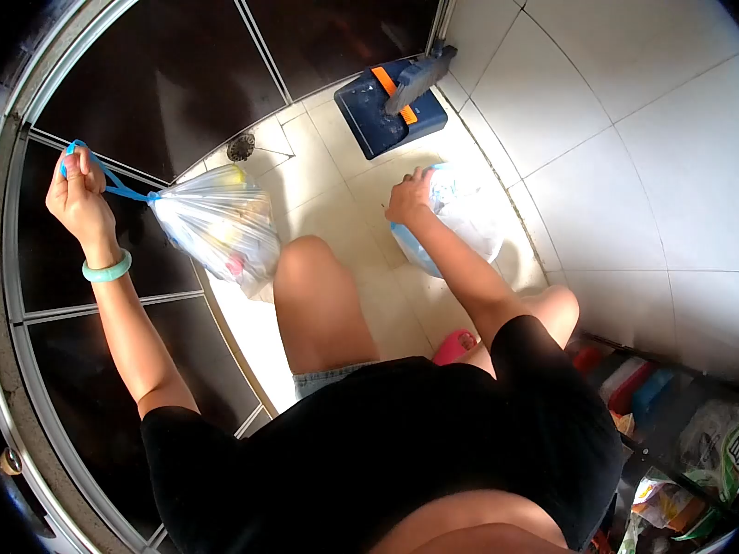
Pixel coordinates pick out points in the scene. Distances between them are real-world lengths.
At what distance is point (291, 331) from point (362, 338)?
0.14m

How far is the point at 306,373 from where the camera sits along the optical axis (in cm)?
48.7

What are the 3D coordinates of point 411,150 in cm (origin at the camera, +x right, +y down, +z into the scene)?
(12.5, -39.0, 80.4)

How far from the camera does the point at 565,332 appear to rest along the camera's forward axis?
1.530 feet

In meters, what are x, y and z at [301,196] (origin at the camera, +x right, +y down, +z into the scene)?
(-0.208, -0.244, 0.818)

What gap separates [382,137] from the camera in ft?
2.62

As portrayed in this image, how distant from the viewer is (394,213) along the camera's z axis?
0.53m

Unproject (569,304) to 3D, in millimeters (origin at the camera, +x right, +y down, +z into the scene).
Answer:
(392, 54, 456)

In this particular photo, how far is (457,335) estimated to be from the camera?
78.5cm

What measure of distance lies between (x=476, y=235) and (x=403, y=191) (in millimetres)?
198

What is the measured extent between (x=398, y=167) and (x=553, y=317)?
23.70 inches

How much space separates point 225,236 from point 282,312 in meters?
0.17

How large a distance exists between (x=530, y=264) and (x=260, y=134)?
1.00 metres

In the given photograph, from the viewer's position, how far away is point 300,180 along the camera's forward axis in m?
0.81

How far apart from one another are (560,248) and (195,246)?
890 millimetres

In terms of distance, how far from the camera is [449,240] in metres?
0.44

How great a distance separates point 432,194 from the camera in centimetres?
65.7

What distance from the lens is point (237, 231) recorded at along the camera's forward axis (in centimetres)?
46.0
